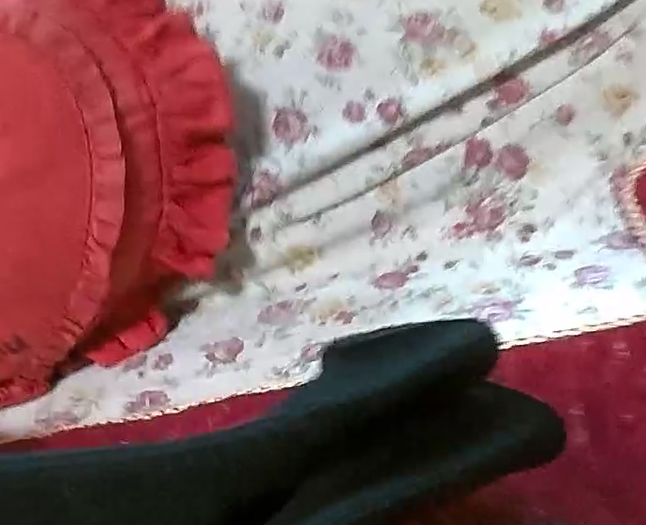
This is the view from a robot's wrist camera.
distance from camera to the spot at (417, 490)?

100 mm.

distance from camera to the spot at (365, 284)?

371 mm.

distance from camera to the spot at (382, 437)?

112 mm.

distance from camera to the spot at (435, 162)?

376 mm.

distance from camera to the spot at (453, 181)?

381 mm.

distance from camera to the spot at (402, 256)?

389 mm.

